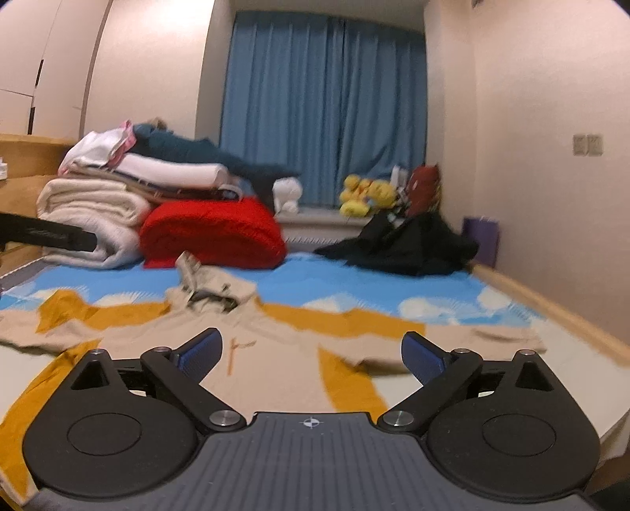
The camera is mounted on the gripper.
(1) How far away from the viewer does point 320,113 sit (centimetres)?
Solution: 208.4 centimetres
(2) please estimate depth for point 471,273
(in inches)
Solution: 43.9 inches
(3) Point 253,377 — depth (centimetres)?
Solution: 46.8 centimetres
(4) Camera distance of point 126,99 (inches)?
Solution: 50.8 inches
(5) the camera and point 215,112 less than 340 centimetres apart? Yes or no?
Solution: Yes
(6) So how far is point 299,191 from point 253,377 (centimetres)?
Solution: 133.2 centimetres
